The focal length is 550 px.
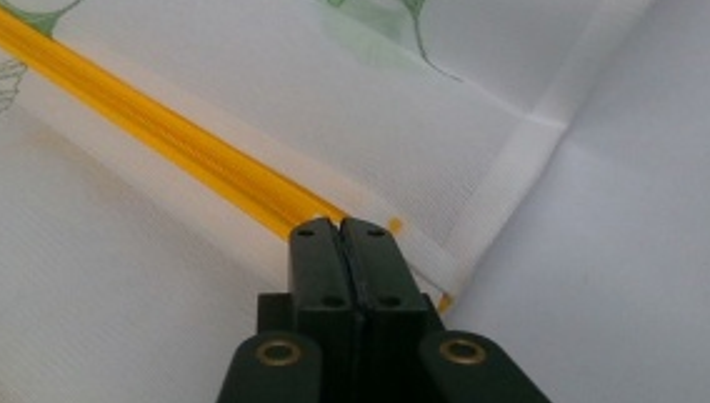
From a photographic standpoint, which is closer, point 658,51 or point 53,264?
point 53,264

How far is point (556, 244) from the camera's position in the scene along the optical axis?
141mm

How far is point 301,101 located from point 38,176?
0.256 feet

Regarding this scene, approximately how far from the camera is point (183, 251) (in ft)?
0.421

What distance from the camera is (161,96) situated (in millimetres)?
161

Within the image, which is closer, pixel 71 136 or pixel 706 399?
pixel 706 399

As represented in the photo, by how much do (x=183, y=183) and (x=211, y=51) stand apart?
0.162ft

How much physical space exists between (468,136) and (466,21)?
1.32 inches

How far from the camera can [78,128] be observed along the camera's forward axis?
6.05 inches

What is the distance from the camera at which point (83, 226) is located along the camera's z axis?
13.4cm

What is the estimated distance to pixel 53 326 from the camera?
0.115m

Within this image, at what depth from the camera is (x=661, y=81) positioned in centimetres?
16.8

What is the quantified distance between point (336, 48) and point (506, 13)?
0.048 m

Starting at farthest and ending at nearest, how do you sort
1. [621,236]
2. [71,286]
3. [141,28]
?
1. [141,28]
2. [621,236]
3. [71,286]

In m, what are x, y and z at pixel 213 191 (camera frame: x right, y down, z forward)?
(-0.037, -0.003, 0.139)

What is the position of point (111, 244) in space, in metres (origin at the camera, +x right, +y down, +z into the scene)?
(-0.061, 0.011, 0.130)

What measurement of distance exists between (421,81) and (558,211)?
0.053 metres

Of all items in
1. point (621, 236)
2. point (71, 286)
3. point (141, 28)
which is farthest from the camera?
point (141, 28)

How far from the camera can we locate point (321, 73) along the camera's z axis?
0.164m

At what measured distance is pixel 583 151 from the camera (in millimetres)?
155

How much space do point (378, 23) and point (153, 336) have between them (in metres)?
0.110

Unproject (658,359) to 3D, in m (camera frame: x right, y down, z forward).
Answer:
(0.068, 0.036, 0.130)

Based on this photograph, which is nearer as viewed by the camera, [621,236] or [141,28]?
[621,236]
